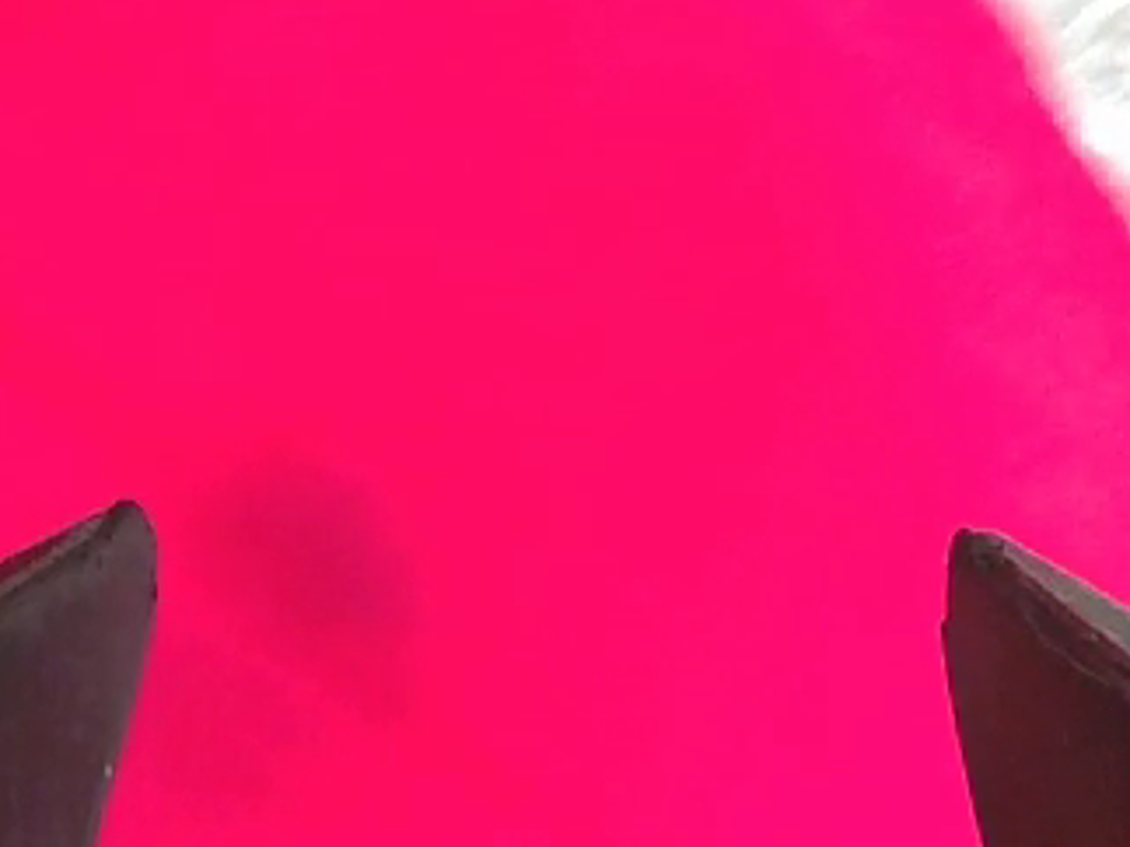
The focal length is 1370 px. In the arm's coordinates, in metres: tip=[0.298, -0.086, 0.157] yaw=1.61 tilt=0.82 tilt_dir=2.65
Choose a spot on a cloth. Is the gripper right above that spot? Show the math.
Cloth: pixel (509, 187)
Where the gripper would land: (231, 350)
Gap right in the picture ≈ 0.059 m
Gap up in the picture ≈ 0.032 m
Picture right, in the arm's axes = (cos(yaw), sin(yaw)) = (cos(1.61), sin(1.61)) = (-0.039, 0.999)
Picture up, in the arm's axes = (-sin(yaw), cos(yaw)) = (-0.999, -0.039)
Move = gap right × picture right + gap up × picture up = 0.059 × (-0.039, 0.999) + 0.032 × (-0.999, -0.039) = (-0.034, 0.058) m
Target = tip + move = (0.298, -0.086) + (-0.034, 0.058) = (0.264, -0.028) m
Length of the move = √((-0.034)² + 0.058²) = 0.067 m
Lined up (within 0.02 m)? 0.067 ≥ 0.02, so no
